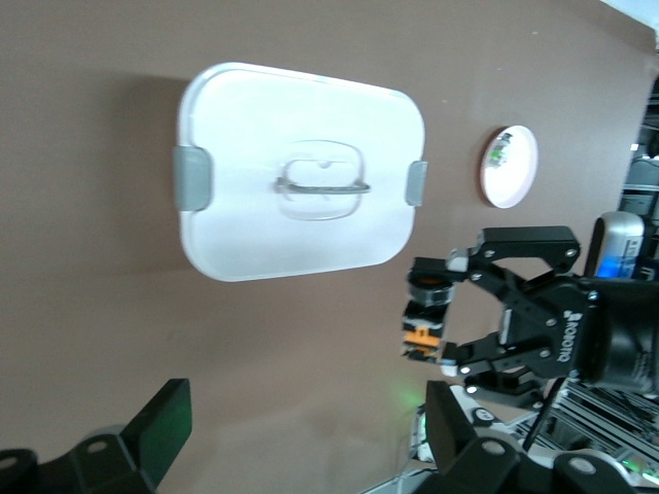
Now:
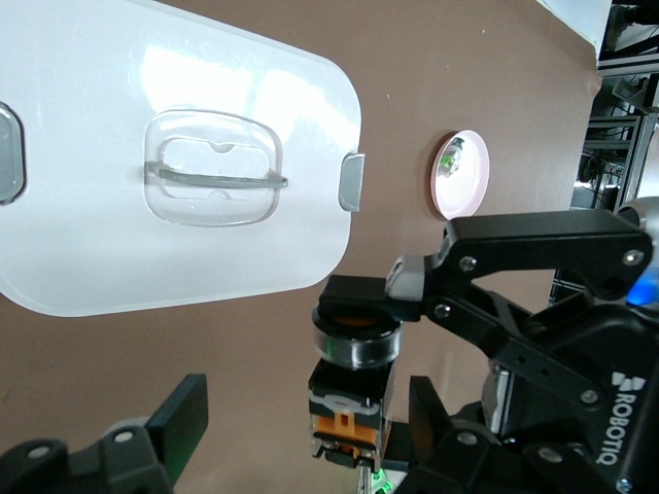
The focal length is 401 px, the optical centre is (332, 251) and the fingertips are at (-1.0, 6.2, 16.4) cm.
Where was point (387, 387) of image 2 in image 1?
[445, 315]
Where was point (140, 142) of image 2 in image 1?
[275, 165]
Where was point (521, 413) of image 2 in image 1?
[517, 332]
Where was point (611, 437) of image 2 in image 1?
[564, 346]
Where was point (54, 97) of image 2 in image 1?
[229, 141]
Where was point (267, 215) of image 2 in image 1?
[353, 211]
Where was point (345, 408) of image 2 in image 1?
[423, 325]
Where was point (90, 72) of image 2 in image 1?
[249, 123]
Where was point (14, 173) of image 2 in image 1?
[208, 191]
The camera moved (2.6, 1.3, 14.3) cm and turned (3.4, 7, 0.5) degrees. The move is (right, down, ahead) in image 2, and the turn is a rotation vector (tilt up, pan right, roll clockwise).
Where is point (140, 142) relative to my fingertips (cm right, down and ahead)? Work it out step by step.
Match in image 1: (275, 165)
Lens distortion: small
Corrected for the turn = (275, 165) rotated by (-3.4, -7, -0.5) degrees = (224, 189)
Shift in x = 224 − 140 = 84 px
Pixels from centre = 224 − 332 = -108 px
Depth = (focal length × move right − pixels from centre × move ahead) ÷ shift = (401 × 2.6 − (-108) × 14.3) ÷ 84 = (1042.6 − (-1544.4)) ÷ 84 = 2587 ÷ 84 = 30.8 cm
Right of the camera ≈ -14.9 cm
Down from the camera ≈ -8.4 cm
From the fingertips = (right, down, depth) − fingertips = (-14.9, -8.4, 30.8) − (-1.0, 6.2, 16.4) = (-13.9, -14.6, 14.4) cm
If I closed now, would that point be between the fingertips? no
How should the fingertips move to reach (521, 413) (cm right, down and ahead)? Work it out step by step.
Match in image 1: (517, 332)
Lens distortion: small
Corrected for the turn = (517, 332) rotated by (-3.4, -7, -0.5) degrees = (463, 351)
Shift in y = 351 − 413 = -62 px
Pixels from centre = 351 − 251 = 100 px
Depth = (focal length × move down − pixels from centre × move ahead) ÷ shift = (401 × 1.3 − 100 × 14.3) ÷ (-62) = (521.3 − 1430) ÷ (-62) = -908.7 ÷ (-62) = 14.7 cm
Right of the camera = (x − centre x) × depth ÷ focal length = (521 − 332) × 14.7 ÷ 401 = 6.9 cm
Down from the camera = (y − centre y) × depth ÷ focal length = (413 − 251) × 14.7 ÷ 401 = 5.9 cm
From the fingertips = (right, down, depth) − fingertips = (6.9, 5.9, 14.7) − (-1.0, 6.2, 16.4) = (7.9, -0.3, -1.7) cm
If I closed now, would that point be between the fingertips? no
